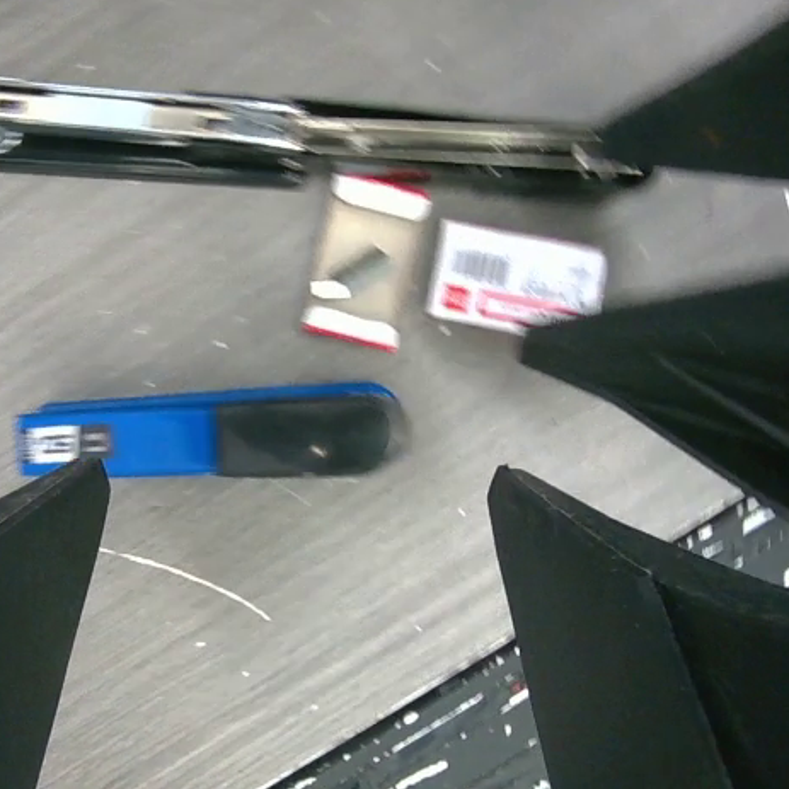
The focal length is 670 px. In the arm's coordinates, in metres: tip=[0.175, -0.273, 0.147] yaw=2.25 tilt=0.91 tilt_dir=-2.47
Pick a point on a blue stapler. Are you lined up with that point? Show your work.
Blue stapler: at (326, 430)
Where the gripper would land if lowered straight down: (293, 456)
Gap right in the image ~ 0.011 m
Gap up in the image ~ 0.009 m
Image right, in the arm's axes = (cos(yaw), sin(yaw)) = (cos(2.25), sin(2.25)) = (-0.628, 0.778)
Image up, in the arm's axes = (-sin(yaw), cos(yaw)) = (-0.778, -0.628)
Move = gap right * image right + gap up * image up = 0.011 * (-0.628, 0.778) + 0.009 * (-0.778, -0.628) = (-0.014, 0.003) m
Goal = tip + move = (0.175, -0.273) + (-0.014, 0.003) = (0.161, -0.270) m
Distance to move = sqrt((-0.014)**2 + 0.003**2) = 0.014 m
Lined up (within 0.02 m)? 0.014 < 0.02, so yes
